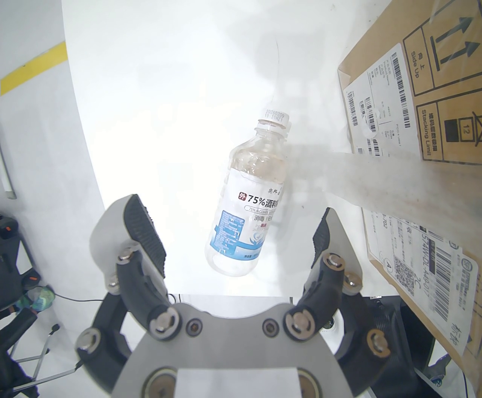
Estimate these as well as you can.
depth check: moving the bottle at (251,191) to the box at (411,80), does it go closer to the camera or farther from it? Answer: Closer.
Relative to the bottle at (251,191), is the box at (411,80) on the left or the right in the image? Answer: Right.
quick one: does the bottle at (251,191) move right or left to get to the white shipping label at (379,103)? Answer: Right.
